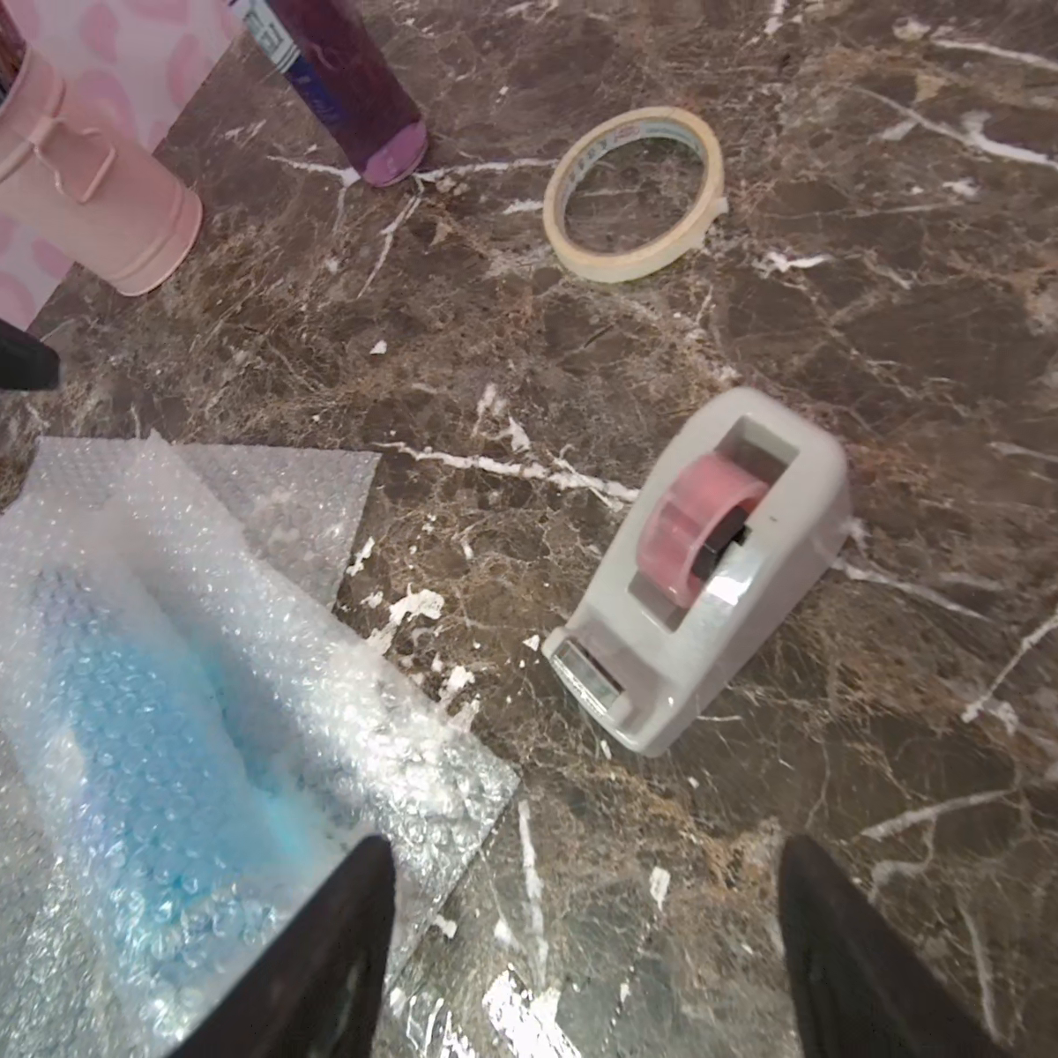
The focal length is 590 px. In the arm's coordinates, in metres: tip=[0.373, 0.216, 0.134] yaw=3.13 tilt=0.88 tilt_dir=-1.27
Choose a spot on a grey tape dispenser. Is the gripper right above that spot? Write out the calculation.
Grey tape dispenser: at (712, 566)
Where the gripper would land: (712, 818)
Gap right in the image ≈ 0.012 m
Gap up in the image ≈ 0.070 m
Image right, in the arm's axes = (cos(yaw), sin(yaw)) = (cos(3.13), sin(3.13)) = (-1.000, 0.012)
Image up, in the arm's axes = (-sin(yaw), cos(yaw)) = (-0.012, -1.000)
Move = gap right * image right + gap up * image up = 0.012 * (-1.000, 0.012) + 0.070 * (-0.012, -1.000) = (-0.013, -0.070) m
New position = tip + move = (0.373, 0.216) + (-0.013, -0.070) = (0.360, 0.146) m
Length of the move = sqrt((-0.013)^2 + (-0.070)^2) = 0.071 m
Lined up (within 0.02 m)? 0.071 >= 0.02, so no
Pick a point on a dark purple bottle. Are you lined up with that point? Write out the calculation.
Dark purple bottle: at (355, 81)
Where the gripper would land: (712, 818)
Gap right in the image ≈ -0.160 m
Gap up in the image ≈ 0.343 m
Image right, in the arm's axes = (cos(yaw), sin(yaw)) = (cos(3.13), sin(3.13)) = (-1.000, 0.012)
Image up, in the arm's axes = (-sin(yaw), cos(yaw)) = (-0.012, -1.000)
Move = gap right * image right + gap up * image up = -0.160 * (-1.000, 0.012) + 0.343 * (-0.012, -1.000) = (0.156, -0.345) m
New position = tip + move = (0.373, 0.216) + (0.156, -0.345) = (0.529, -0.129) m
Length of the move = sqrt(0.156^2 + (-0.345)^2) = 0.379 m
Lined up (within 0.02 m)? 0.379 >= 0.02, so no
